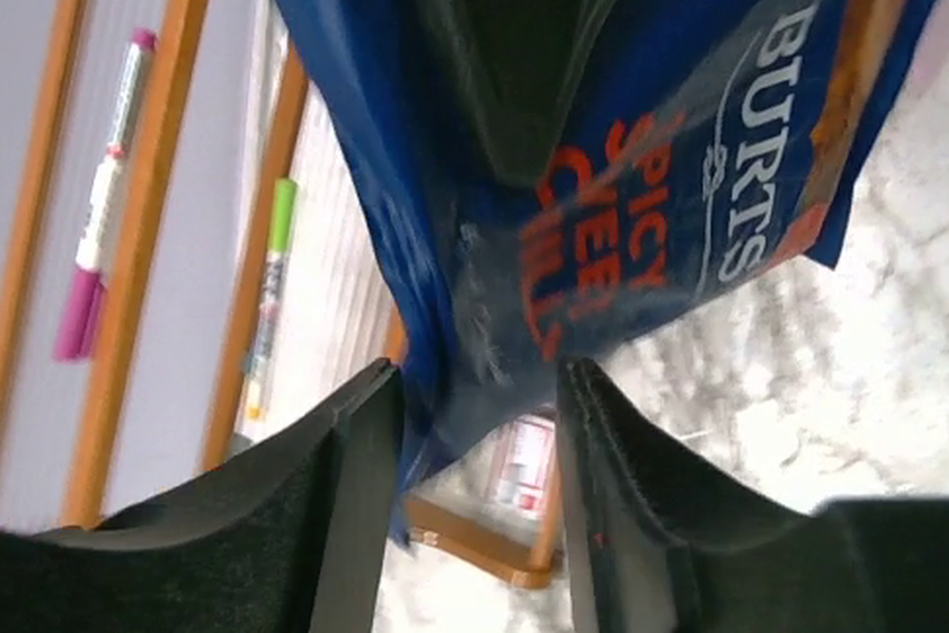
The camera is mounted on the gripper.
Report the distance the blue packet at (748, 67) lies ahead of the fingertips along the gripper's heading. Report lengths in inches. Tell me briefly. Approx. 1.9 inches.
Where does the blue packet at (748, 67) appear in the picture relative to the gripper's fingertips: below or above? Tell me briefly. In the picture, the blue packet at (748, 67) is above the gripper's fingertips.
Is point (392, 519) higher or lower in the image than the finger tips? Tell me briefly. Point (392, 519) is lower in the image.
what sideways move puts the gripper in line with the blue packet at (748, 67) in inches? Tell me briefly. It comes to 2.1 inches right.
